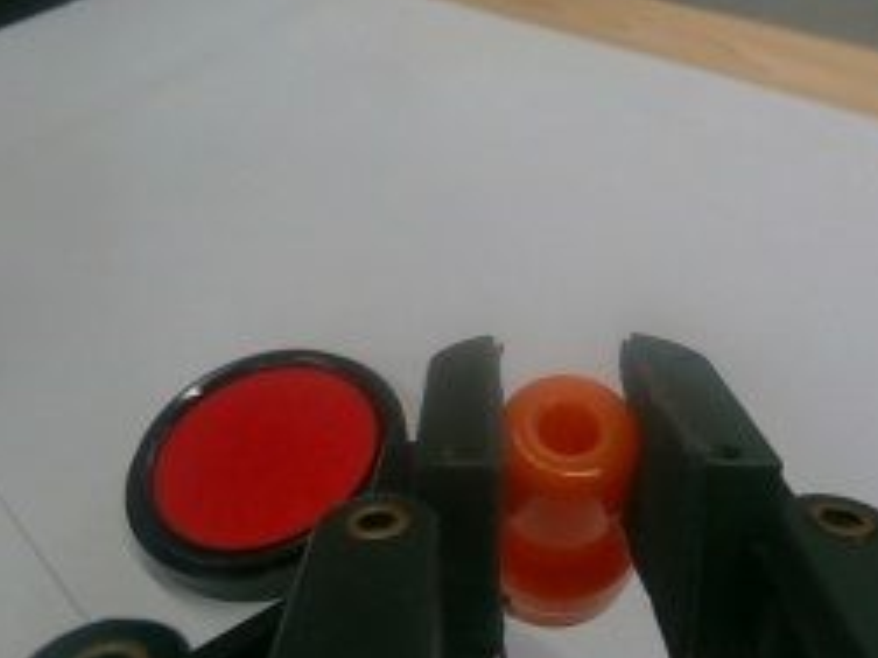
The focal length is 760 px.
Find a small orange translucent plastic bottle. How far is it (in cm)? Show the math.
Location: (571, 425)
Opposite edges: (567, 625), (573, 376)
Apparent size = sqrt((573 - 567)^2 + (625 - 376)^2) = 249 px
Physical size: about 3.1 cm
Distance = focal length * physical size / apparent size = 760 * 3.1 / 249 = 9.5 cm
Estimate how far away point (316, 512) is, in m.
0.17
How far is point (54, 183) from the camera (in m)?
0.31
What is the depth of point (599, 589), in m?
0.10
